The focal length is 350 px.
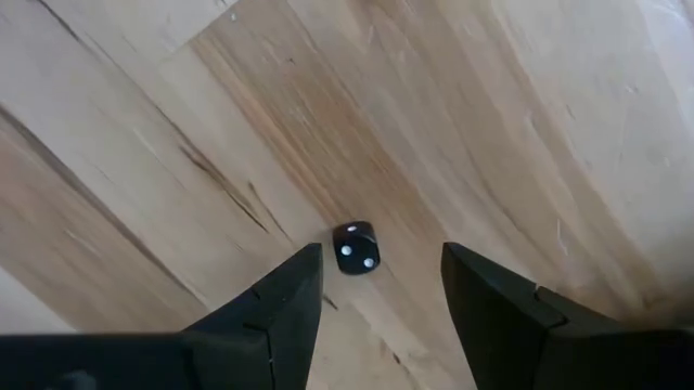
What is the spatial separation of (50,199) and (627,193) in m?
0.203

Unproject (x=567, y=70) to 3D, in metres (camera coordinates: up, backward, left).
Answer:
(0.041, -0.114, -0.070)

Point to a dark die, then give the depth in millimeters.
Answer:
[356,248], 116 millimeters

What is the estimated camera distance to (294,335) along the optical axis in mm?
72

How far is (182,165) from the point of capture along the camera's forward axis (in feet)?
0.380

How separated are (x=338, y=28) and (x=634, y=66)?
0.323 feet

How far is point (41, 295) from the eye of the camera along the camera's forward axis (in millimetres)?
126

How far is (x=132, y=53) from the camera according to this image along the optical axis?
0.105 m

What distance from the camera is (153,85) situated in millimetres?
108

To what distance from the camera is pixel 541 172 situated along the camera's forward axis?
0.124 meters

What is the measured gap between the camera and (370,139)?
0.117 metres

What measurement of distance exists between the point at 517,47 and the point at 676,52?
0.177 ft

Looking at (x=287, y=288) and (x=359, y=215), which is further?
(x=359, y=215)

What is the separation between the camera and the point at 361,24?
10.7 cm

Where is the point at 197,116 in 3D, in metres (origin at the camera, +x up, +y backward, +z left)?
(0.025, -0.112, 0.050)

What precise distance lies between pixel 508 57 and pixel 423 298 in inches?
3.55

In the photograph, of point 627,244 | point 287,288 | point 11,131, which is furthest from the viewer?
point 627,244
